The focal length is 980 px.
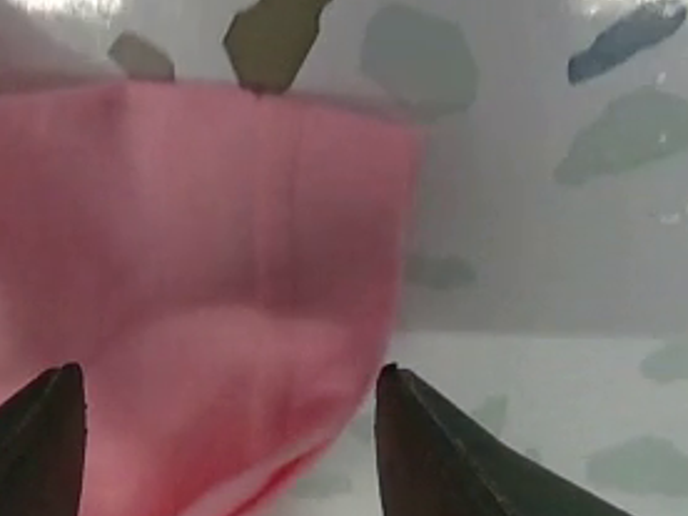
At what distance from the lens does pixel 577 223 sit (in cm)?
15.0

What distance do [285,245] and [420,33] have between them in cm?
3.7

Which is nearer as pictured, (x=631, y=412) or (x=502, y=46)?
(x=502, y=46)

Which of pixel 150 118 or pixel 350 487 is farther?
pixel 350 487

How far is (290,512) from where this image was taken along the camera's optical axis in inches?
7.51

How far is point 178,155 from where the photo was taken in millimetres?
144

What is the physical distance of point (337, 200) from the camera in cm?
14.6

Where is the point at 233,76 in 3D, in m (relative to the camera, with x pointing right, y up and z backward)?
(-0.016, 0.026, -0.139)

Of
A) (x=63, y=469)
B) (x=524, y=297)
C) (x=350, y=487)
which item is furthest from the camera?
(x=350, y=487)

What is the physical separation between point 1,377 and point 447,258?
0.07m

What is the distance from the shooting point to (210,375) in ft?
0.51

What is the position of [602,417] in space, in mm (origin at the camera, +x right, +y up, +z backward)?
(43, -27, -172)

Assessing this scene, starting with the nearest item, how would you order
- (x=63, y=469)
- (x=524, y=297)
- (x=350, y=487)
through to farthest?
(x=63, y=469)
(x=524, y=297)
(x=350, y=487)

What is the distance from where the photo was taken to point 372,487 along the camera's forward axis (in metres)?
0.18

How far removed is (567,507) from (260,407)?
0.07 m

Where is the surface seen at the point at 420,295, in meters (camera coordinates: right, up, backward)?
(0.012, -0.006, -0.160)

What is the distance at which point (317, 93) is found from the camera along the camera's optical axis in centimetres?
14.0

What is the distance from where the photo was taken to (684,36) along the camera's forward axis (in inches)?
5.25

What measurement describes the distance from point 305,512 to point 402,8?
0.335 ft

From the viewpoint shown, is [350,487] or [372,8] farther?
[350,487]

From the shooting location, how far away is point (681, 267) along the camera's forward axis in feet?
0.50

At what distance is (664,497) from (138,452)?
0.310 feet

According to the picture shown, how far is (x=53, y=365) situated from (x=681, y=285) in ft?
0.32
